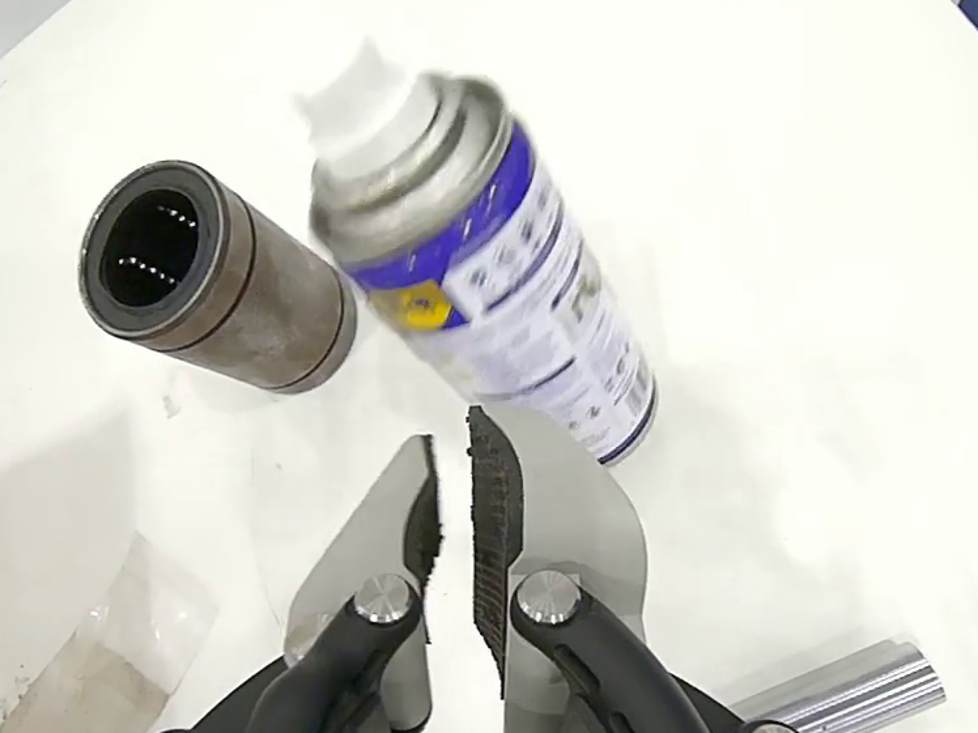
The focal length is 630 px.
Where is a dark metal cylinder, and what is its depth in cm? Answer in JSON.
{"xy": [217, 277], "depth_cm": 16.1}
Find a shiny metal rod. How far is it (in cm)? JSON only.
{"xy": [840, 691], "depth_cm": 16.0}
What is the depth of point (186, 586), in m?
0.230
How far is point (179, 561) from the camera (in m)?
0.232
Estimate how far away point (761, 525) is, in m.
0.179
